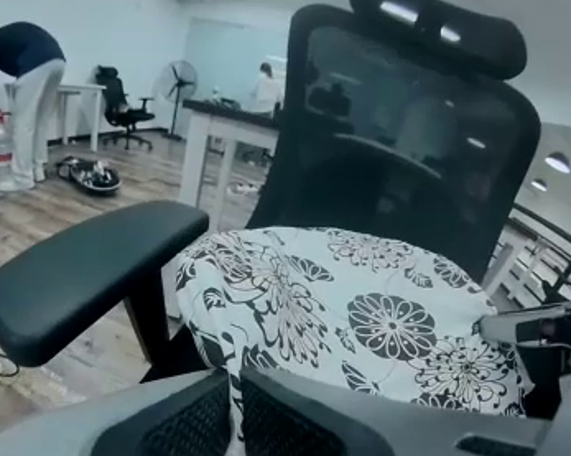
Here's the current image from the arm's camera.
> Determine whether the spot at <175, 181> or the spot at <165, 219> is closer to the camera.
the spot at <165, 219>
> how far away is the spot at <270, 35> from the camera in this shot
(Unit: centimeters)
359.6 centimetres
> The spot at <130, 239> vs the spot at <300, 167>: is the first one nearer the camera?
yes
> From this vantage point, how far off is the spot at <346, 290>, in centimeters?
29.0 centimetres
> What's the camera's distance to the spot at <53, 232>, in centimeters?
89.6 centimetres
